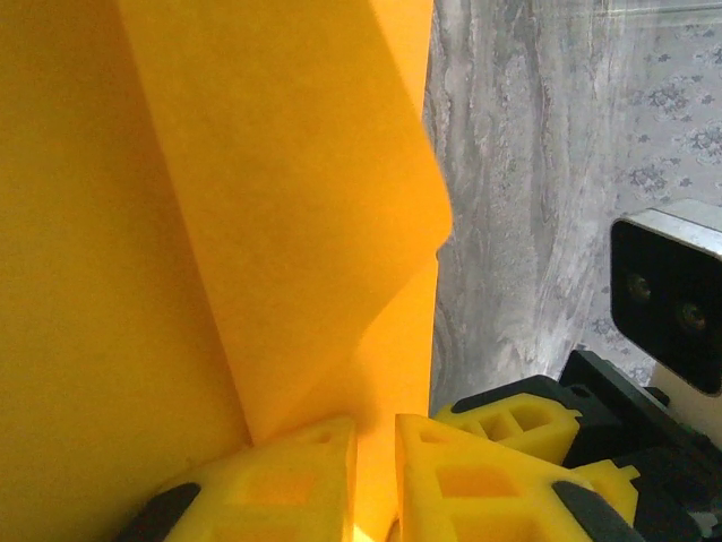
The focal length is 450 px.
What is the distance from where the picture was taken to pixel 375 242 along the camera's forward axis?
0.080m

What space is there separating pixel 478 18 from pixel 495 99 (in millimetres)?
29

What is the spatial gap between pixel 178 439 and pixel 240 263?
0.027 m

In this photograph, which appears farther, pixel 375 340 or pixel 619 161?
pixel 619 161

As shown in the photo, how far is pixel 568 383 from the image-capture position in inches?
6.46

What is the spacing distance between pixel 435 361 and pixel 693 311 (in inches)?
2.91

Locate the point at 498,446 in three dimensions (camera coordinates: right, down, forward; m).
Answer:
(0.023, 0.029, 0.073)

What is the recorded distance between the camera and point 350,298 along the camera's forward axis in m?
0.080

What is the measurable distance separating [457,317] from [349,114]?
0.105 meters

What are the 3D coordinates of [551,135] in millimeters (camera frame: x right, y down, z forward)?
(93, -66, 214)

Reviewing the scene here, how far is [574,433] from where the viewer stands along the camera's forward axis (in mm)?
133

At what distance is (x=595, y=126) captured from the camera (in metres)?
0.318

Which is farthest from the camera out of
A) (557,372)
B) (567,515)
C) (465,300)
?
(557,372)

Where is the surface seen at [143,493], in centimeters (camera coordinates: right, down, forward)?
(-3.1, 3.1, 6.2)

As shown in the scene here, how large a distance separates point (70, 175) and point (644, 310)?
0.480 ft

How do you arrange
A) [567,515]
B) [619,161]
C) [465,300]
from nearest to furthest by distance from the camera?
[567,515] → [465,300] → [619,161]

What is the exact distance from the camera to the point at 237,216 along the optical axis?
0.061 m

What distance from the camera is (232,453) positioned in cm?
7.3

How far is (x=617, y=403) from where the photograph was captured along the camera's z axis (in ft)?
0.470

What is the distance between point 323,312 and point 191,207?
0.097ft

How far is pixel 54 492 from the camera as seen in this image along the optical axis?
52 mm

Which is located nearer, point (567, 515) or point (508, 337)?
point (567, 515)
